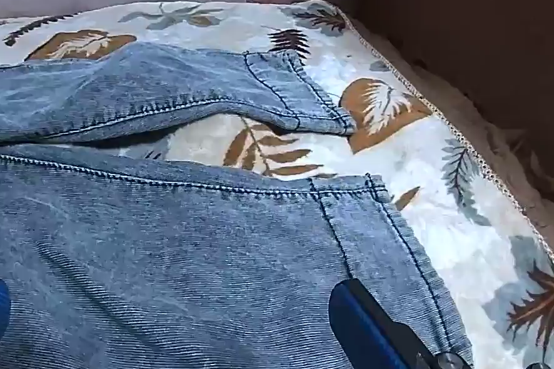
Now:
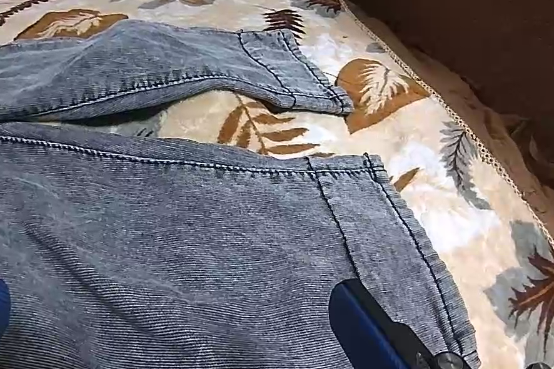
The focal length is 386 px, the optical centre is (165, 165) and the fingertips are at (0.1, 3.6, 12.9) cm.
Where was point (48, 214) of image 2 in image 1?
[60, 234]
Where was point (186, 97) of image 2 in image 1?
[193, 120]
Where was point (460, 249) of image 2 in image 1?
[459, 265]
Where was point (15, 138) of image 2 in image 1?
[27, 159]
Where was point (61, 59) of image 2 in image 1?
[71, 81]
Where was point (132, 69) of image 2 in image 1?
[140, 93]
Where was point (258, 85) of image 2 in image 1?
[263, 108]
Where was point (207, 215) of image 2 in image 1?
[213, 236]
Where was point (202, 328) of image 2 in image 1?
[207, 343]
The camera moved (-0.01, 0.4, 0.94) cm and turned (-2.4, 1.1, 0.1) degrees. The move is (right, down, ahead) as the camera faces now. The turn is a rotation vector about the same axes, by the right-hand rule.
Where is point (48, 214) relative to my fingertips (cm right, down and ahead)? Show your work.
In image 1: (60, 234)
Lens distortion: small
Without the rotation = (60, 234) rotated by (2.4, -1.1, -0.1) degrees = (53, 218)
Shift in x = 53 - 48 = 5 px, too small to triangulate
Depth ≈ 21.3 cm
Right of the camera ≈ -6.7 cm
Down from the camera ≈ 2.8 cm
Offset = (right, down, depth) - fingertips = (-6.7, 2.8, 21.3) - (0.1, 3.6, 12.9) = (-6.8, -0.8, 8.4) cm
Between the fingers? no
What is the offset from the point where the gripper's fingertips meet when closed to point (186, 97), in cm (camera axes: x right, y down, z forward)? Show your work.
In image 1: (193, 120)
Lens distortion: small
Without the rotation = (193, 120) rotated by (2.4, -1.1, -0.1) degrees = (186, 104)
Shift in y = 104 - 97 = 7 px, too small to triangulate
Depth ≈ 28.3 cm
Right of the camera = (x - centre x) · depth / focal length = (186 - 165) · 28.3 / 386 = 1.5 cm
Down from the camera = (y - centre y) · depth / focal length = (97 - 165) · 28.3 / 386 = -5.0 cm
Offset = (right, down, depth) - fingertips = (1.5, -5.0, 28.3) - (0.1, 3.6, 12.9) = (1.4, -8.6, 15.4) cm
Between the fingers? no
